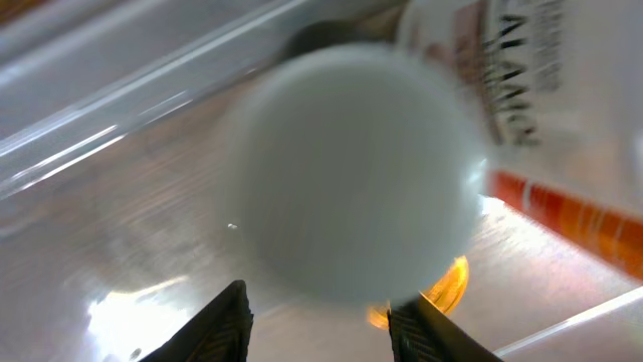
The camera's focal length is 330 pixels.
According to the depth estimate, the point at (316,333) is 7.1 inches from the camera.
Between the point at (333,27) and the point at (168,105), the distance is 3.0 inches.
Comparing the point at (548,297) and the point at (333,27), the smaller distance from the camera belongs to the point at (333,27).
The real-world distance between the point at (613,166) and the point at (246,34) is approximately 5.0 inches.
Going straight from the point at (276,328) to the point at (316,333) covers 0.9 inches.
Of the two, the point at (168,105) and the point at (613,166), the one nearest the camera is the point at (613,166).
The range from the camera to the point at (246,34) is 5.3 inches.
